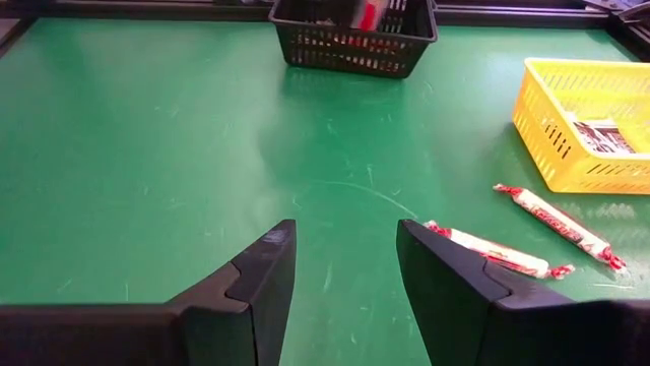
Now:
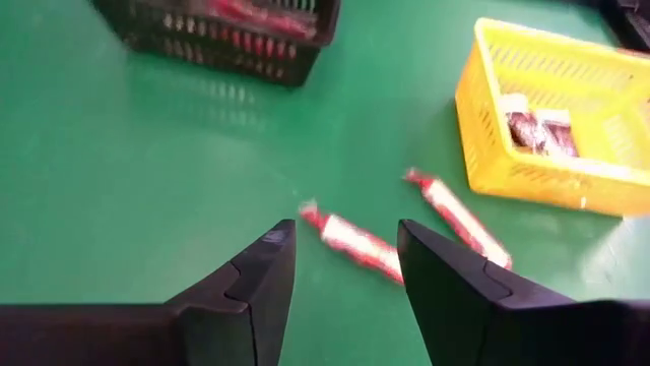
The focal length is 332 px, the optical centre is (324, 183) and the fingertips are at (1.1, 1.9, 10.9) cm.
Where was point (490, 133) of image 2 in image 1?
[562, 142]
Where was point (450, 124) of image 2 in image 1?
[515, 143]
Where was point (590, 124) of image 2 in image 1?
[634, 125]
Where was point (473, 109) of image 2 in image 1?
[538, 126]
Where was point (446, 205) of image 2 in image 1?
[538, 206]
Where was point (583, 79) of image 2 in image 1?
[621, 89]
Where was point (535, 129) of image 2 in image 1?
[594, 134]
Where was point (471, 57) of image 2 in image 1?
[526, 85]
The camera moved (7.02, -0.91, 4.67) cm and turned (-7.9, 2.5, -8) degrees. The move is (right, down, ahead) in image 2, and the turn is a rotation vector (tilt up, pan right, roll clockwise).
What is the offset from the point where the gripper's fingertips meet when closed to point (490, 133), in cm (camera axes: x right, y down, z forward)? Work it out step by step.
In image 1: (562, 142)
Lens distortion: small
With the camera's turn undone = (562, 142) rotated by (7.9, -2.5, 8) degrees = (552, 129)
Disparity in x = 552 - 490 = 62 px
Pixels from centre = 552 - 324 = 228 px
Depth = (focal length * move right - pixels from centre * move ahead) / disparity = (332 * 7.02 - 228 * 4.67) / 62 = (2330.64 - 1064.76) / 62 = 1265.88 / 62 = 20.4 cm
Right of the camera = (x - centre x) * depth / focal length = (490 - 324) * 20.4 / 332 = 10.2 cm
Down from the camera = (y - centre y) * depth / focal length = (133 - 183) * 20.4 / 332 = -3.1 cm
From the fingertips = (right, down, depth) - fingertips = (10.2, -3.1, 20.4) - (1.1, 1.9, 10.9) = (9.1, -5.0, 9.5) cm
Between the fingers? no
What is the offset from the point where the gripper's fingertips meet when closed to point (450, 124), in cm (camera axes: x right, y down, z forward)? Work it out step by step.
In image 1: (515, 143)
Lens distortion: small
With the camera's turn undone = (515, 143) rotated by (7.9, -2.5, 8) degrees = (507, 123)
Disparity in x = 507 - 450 = 57 px
Pixels from centre = 507 - 324 = 183 px
Depth = (focal length * move right - pixels from centre * move ahead) / disparity = (332 * 7.02 - 183 * 4.67) / 57 = (2330.64 - 854.61) / 57 = 1476.03 / 57 = 25.9 cm
Right of the camera = (x - centre x) * depth / focal length = (450 - 324) * 25.9 / 332 = 9.8 cm
Down from the camera = (y - centre y) * depth / focal length = (124 - 183) * 25.9 / 332 = -4.6 cm
From the fingertips = (right, down, depth) - fingertips = (9.8, -4.6, 25.9) - (1.1, 1.9, 10.9) = (8.7, -6.5, 15.0) cm
Between the fingers? no
